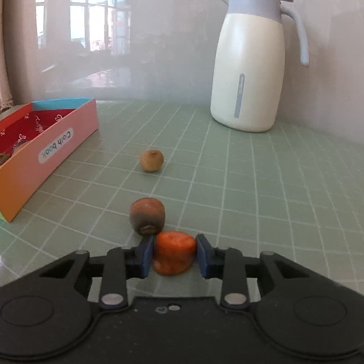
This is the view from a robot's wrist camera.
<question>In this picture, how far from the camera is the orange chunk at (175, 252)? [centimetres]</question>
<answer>12.3 centimetres</answer>
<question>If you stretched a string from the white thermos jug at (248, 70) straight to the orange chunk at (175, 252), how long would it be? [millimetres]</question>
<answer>299 millimetres</answer>
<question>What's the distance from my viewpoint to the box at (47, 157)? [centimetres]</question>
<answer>22.4 centimetres</answer>
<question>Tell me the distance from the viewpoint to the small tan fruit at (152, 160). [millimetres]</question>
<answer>234 millimetres</answer>
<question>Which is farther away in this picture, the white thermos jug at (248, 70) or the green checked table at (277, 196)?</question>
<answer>The white thermos jug</answer>
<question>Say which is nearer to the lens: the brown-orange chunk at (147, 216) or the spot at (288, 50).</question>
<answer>The brown-orange chunk at (147, 216)</answer>
